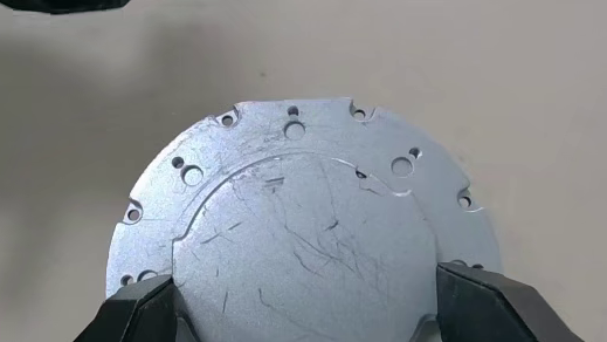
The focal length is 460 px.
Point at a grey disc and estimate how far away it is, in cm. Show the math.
Position in the image: (301, 219)
Opposite edges: (114, 237), (436, 326)
Span in pixels = √((436 - 114)² + (326 - 237)²) = 334 px
True span ≈ 7.3 cm
Distance from the camera = focal length × true span / span in pixels = 460 × 7.3 / 334 = 10.1 cm
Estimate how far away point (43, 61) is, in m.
0.179
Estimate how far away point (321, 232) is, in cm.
9.8
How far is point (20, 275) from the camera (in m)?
0.159
